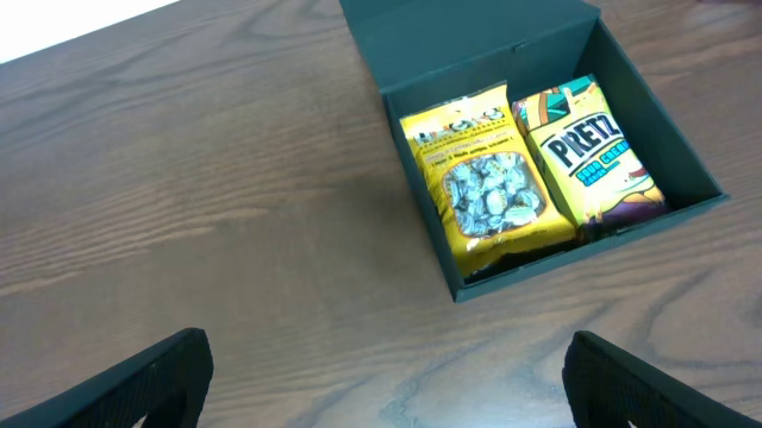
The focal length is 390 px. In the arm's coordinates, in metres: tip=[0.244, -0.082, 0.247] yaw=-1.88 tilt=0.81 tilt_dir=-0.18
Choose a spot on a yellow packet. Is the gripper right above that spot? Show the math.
Yellow packet: at (501, 218)
Going straight down, the gripper lands at: (423, 354)
Error right in the picture ~ 0.072 m
Error up in the picture ~ 0.112 m
Picture right, in the arm's axes = (cos(yaw), sin(yaw)) = (cos(-1.88), sin(-1.88)) = (-0.304, -0.953)
Picture up, in the arm's axes = (-sin(yaw), cos(yaw)) = (0.953, -0.304)
Move = error right * picture right + error up * picture up = 0.072 * (-0.304, -0.953) + 0.112 * (0.953, -0.304) = (0.085, -0.103) m
New position = tip + move = (0.244, -0.082) + (0.085, -0.103) = (0.329, -0.185) m
Distance to move = sqrt(0.085**2 + (-0.103)**2) = 0.134 m
Lined up (within 0.02 m)? 0.134 >= 0.02, so no
